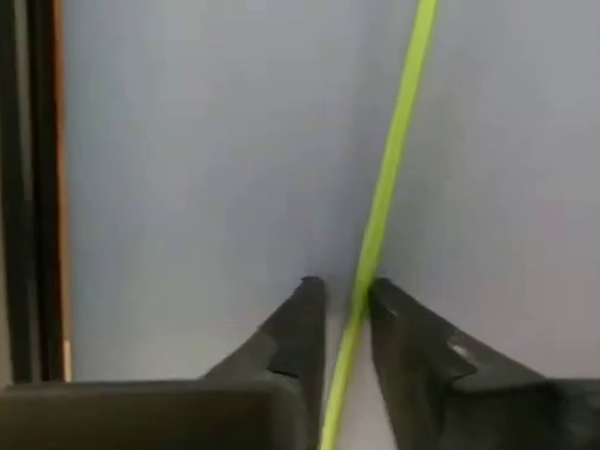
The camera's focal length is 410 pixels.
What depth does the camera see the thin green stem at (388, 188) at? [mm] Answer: Around 92 millimetres.
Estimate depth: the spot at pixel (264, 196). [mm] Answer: Around 94 millimetres.
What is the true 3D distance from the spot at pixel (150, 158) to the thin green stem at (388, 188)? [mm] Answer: Around 55 millimetres.
